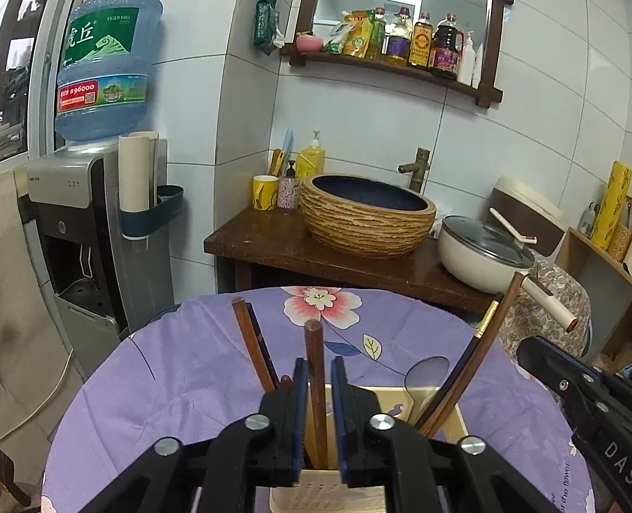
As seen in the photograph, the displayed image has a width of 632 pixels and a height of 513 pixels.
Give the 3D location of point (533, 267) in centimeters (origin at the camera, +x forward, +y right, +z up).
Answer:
(61.8, 56.4, -1.1)

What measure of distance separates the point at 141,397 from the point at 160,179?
61.1 cm

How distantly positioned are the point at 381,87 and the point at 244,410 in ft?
3.352

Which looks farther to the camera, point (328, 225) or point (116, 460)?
point (328, 225)

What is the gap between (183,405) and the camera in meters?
0.301

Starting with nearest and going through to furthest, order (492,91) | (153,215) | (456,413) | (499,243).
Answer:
(456,413)
(153,215)
(499,243)
(492,91)

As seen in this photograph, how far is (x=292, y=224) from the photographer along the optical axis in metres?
0.885

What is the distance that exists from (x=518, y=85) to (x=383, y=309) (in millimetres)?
990

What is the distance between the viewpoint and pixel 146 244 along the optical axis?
0.632m

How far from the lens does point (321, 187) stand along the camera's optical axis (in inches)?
35.21

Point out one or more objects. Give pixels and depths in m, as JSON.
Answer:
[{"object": "cream slotted utensil basket", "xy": [370, 500], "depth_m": 0.179}, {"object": "woven basin", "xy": [365, 220], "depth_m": 0.664}, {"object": "spoon", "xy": [423, 374], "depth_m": 0.192}, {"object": "white pot", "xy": [486, 254], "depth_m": 0.608}, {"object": "upright brown chopstick", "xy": [315, 350], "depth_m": 0.116}, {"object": "purple flowered tablecloth", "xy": [168, 379], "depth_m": 0.329}]

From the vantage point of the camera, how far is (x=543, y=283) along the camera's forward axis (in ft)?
2.040

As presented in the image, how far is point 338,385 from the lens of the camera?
0.092 metres

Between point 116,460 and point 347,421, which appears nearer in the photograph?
point 347,421

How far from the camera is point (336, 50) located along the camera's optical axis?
78.4 cm

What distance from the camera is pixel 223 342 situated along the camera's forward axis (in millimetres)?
407

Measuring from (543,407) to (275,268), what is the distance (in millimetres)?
702

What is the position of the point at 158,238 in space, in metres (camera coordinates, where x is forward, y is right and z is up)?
(0.773, -0.456, 0.062)
